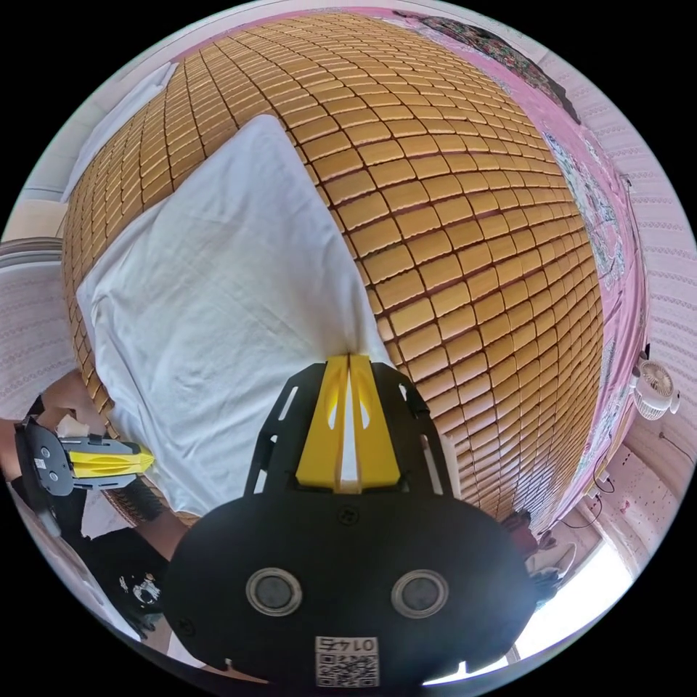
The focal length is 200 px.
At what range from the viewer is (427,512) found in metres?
0.043

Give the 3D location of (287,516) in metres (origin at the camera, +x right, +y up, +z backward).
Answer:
(-0.017, -0.042, -0.043)

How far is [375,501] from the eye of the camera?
0.155ft

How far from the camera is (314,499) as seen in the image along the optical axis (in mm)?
48

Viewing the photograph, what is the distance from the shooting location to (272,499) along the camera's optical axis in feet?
0.153

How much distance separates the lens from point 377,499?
4.8cm

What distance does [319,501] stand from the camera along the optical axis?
47 mm

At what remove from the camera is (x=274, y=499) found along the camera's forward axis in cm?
4.7

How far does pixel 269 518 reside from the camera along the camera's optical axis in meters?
0.042

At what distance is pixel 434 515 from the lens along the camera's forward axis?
0.140 feet
